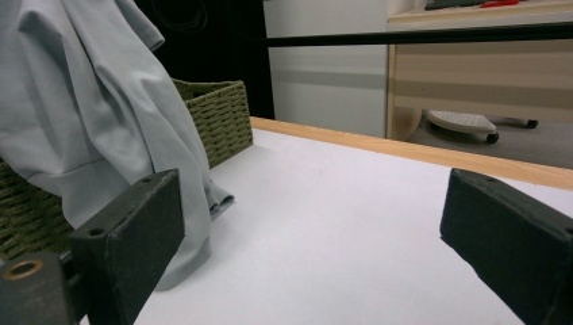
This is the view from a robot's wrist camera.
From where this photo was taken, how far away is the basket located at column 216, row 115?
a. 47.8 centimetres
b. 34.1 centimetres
a
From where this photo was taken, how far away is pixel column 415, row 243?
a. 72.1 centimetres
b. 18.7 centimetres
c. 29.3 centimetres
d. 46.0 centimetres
c
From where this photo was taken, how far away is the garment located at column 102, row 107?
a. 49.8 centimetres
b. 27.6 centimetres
b
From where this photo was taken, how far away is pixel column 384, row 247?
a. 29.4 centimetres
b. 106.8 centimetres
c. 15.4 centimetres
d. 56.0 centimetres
a
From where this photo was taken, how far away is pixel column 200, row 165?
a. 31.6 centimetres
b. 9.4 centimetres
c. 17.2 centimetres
a
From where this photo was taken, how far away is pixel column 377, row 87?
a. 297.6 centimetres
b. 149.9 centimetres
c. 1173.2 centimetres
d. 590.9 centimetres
b
